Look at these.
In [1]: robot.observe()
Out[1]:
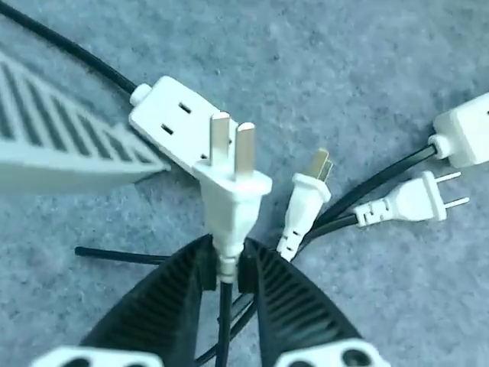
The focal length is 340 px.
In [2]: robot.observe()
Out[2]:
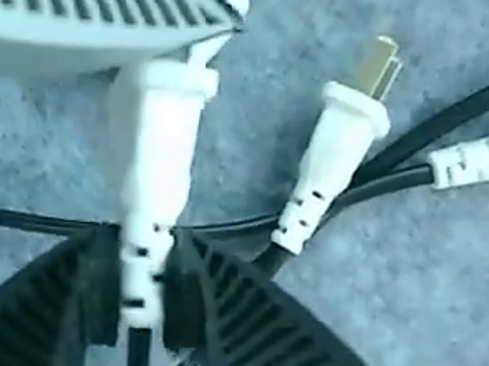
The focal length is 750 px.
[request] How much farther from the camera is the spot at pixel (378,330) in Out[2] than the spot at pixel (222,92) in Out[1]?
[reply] 1.1 in
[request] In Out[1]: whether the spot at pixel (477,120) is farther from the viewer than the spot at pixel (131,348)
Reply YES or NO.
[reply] YES
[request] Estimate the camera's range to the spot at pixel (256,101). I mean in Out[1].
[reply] 6.5 in
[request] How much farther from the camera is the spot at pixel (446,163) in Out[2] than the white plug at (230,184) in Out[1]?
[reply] 3.7 in
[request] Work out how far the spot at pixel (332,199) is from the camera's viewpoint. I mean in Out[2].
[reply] 7.1 in
